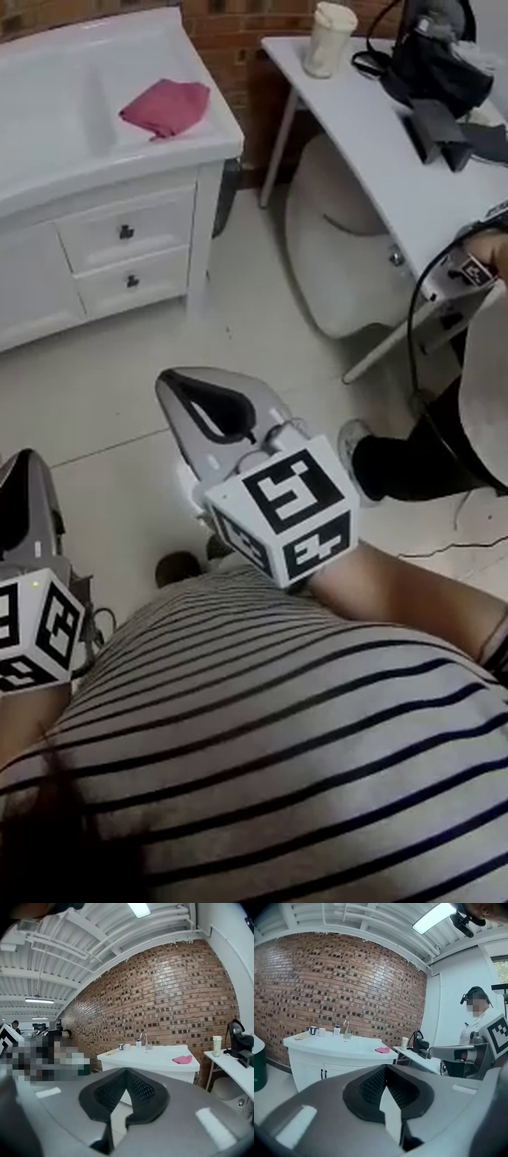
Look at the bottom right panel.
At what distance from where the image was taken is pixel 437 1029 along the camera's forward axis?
111.3cm

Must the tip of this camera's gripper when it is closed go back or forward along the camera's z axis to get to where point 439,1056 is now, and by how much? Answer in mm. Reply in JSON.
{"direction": "forward", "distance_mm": 26}

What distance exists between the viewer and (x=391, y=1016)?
1.20 m

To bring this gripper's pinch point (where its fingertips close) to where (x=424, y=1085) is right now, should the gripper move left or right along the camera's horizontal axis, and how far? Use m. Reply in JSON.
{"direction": "right", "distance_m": 0.021}

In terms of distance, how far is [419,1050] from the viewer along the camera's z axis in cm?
91.6

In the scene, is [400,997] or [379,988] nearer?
[379,988]

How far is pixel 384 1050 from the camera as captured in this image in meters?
0.80

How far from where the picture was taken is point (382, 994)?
3.587ft

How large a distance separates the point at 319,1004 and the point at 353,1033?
1.943 ft

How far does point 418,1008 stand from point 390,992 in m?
0.71

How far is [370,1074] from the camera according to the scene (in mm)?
77

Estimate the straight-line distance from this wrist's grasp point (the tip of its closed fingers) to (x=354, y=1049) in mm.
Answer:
612

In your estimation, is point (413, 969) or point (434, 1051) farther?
point (413, 969)

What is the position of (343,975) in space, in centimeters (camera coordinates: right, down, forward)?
(-52.8, -75.1, 84.6)

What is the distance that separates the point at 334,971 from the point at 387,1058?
4.211 ft

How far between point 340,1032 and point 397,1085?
103.7 cm

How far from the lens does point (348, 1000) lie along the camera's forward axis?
93.1cm

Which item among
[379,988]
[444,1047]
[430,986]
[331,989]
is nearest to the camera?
[444,1047]

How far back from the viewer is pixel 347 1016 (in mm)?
956

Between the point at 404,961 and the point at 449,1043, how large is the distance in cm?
176.0

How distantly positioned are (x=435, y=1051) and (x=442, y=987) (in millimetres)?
1689

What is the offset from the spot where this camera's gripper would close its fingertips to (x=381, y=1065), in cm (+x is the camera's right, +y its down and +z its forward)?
(-1.6, -0.1, -0.9)

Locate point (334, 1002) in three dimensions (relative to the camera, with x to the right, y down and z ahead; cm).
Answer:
(-60.6, -34.8, 86.9)

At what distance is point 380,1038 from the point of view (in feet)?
3.87

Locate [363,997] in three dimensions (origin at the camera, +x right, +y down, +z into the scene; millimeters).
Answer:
(-252, -463, 996)

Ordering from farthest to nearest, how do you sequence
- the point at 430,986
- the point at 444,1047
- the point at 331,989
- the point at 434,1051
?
1. the point at 430,986
2. the point at 331,989
3. the point at 434,1051
4. the point at 444,1047

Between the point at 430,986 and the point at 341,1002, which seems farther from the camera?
the point at 430,986
